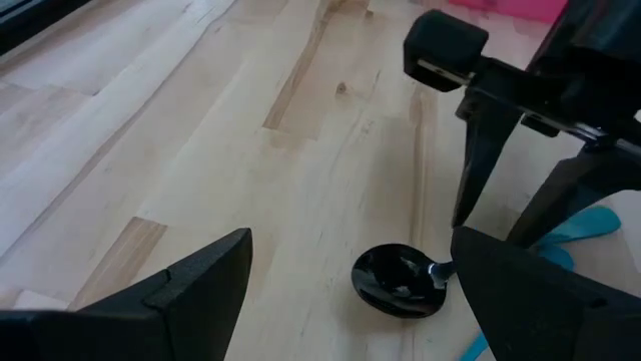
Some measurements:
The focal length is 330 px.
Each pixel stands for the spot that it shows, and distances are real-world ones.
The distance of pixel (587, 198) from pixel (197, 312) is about 0.193 m.
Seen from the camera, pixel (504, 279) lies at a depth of 0.080 m.
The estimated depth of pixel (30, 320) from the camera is 0.035 m.
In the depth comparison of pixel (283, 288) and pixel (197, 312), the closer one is pixel (197, 312).
